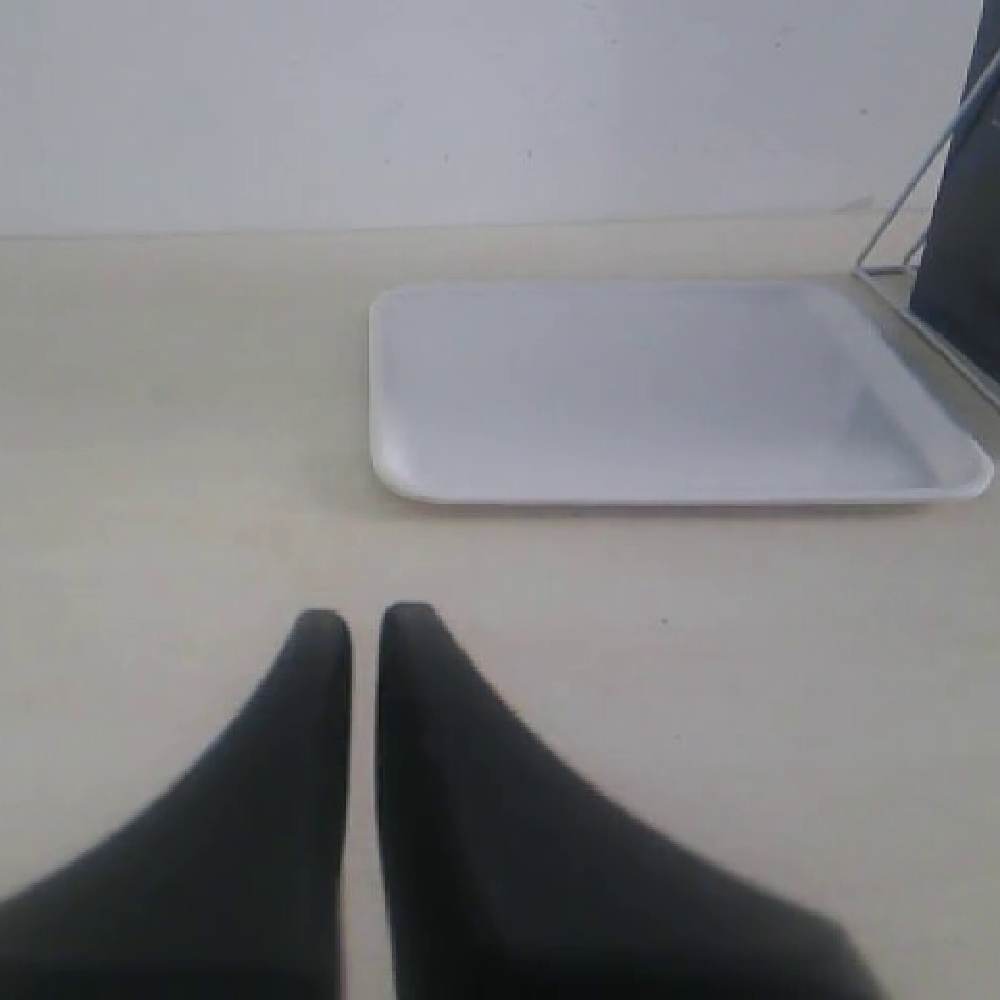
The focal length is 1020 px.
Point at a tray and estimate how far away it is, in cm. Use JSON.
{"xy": [651, 398], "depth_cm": 50.0}
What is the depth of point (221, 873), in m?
0.064
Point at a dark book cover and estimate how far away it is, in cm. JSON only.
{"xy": [984, 232], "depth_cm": 50.3}
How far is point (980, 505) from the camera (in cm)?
43.7
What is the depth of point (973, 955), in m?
0.274
